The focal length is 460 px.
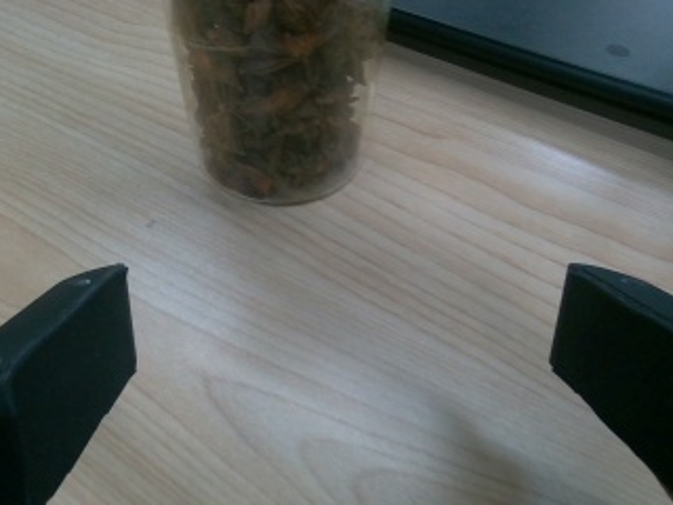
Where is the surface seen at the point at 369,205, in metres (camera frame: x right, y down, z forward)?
(0.011, -0.017, 0.163)

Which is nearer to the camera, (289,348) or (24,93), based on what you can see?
(289,348)

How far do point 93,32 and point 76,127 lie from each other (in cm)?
7.2

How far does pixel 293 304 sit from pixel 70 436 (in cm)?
7.8

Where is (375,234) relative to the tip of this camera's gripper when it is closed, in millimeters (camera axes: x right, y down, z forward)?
(12, -12, 42)

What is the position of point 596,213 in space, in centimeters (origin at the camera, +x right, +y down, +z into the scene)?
(9.2, -1.4, 16.8)

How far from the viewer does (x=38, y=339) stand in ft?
0.193

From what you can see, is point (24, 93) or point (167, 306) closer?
point (167, 306)

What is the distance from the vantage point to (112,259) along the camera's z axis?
141mm

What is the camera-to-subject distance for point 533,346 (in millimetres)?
136

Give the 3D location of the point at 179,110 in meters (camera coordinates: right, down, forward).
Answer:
(-0.065, -0.059, 0.185)

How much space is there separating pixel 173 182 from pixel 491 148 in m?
0.123

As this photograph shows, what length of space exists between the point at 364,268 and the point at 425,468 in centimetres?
6.0

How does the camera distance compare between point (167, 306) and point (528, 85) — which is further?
point (528, 85)

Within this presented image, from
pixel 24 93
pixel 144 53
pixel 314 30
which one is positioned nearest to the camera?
pixel 314 30

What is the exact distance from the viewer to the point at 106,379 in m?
0.074

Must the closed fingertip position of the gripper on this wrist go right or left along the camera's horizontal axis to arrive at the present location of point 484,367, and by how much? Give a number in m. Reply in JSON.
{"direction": "right", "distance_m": 0.040}

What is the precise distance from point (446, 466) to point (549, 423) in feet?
0.101

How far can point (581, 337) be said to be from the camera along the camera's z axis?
0.285 ft

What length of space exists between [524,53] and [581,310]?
146 millimetres

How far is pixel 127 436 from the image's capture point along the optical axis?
0.366 feet

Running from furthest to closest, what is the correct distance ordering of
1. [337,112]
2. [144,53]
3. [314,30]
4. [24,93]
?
[144,53] > [24,93] > [337,112] > [314,30]

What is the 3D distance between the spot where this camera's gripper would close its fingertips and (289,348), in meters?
0.030

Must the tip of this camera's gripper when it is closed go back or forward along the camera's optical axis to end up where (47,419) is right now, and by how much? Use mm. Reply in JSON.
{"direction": "back", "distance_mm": 53}

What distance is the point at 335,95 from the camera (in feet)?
0.437

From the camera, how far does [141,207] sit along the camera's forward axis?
0.506 feet

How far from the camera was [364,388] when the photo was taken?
4.89 inches
